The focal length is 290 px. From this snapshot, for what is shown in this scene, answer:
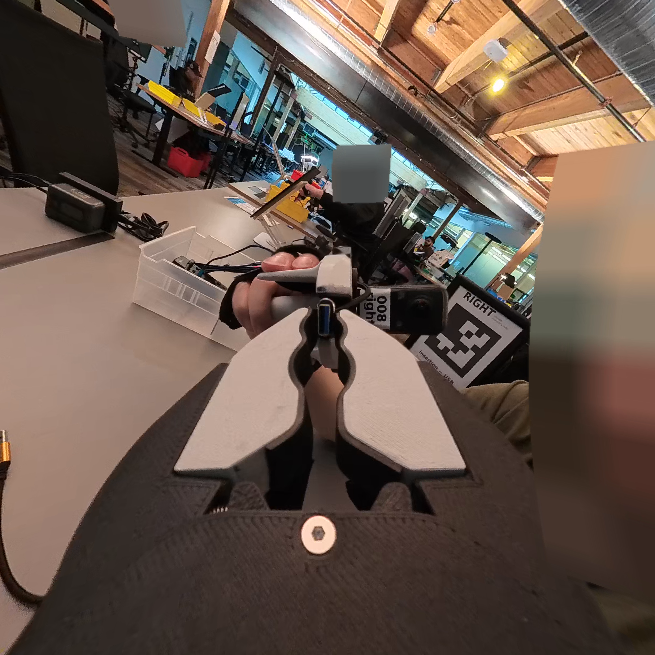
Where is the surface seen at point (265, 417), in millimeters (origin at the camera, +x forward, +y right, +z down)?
(76, -16, 24)

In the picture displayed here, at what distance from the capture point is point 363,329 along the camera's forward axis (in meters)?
0.11

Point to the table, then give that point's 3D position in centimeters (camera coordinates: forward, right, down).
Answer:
(74,342), at (36.5, -31.6, 1.9)

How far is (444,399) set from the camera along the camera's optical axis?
0.08 m

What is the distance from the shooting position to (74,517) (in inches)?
9.34

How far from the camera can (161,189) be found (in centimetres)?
317.5

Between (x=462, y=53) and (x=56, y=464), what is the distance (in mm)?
6116

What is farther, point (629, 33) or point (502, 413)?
point (629, 33)

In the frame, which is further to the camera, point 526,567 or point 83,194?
point 83,194

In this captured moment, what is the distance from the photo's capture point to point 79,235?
0.55 metres

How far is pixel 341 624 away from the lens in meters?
0.04

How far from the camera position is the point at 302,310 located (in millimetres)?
122

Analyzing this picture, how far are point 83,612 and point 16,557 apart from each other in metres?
0.28

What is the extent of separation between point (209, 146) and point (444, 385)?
17.570 ft

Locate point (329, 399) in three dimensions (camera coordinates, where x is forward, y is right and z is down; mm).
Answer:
(418, 4, 104)

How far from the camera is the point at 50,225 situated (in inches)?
20.74

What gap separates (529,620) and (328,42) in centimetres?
648.0

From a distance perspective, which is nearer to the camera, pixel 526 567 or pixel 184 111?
pixel 526 567
